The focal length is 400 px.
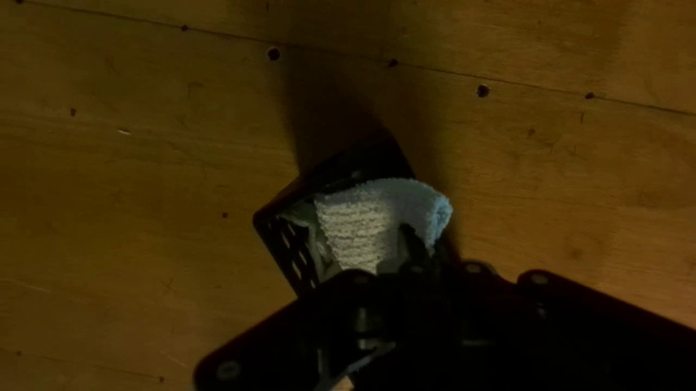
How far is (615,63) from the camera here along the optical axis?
28.5cm

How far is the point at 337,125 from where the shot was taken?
307mm

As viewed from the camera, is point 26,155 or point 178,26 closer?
point 178,26

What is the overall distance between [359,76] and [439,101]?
0.063 metres

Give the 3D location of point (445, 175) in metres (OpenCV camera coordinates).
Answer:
(0.074, -0.017, 0.310)

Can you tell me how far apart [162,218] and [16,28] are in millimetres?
180

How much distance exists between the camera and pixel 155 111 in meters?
0.314

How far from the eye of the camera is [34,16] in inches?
11.99

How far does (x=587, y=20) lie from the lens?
281 mm

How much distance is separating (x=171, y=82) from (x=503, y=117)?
0.834ft

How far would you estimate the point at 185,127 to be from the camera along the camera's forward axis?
1.033 feet

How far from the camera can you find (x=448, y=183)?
311 millimetres

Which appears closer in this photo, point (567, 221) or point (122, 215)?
point (567, 221)

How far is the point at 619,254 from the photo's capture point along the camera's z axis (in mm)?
316

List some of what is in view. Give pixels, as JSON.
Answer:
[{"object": "white towel", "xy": [356, 225]}]

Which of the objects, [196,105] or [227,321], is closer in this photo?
[196,105]

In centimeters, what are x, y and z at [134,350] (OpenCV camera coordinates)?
(-19.4, 13.8, 36.0)

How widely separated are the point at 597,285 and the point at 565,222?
0.201 feet
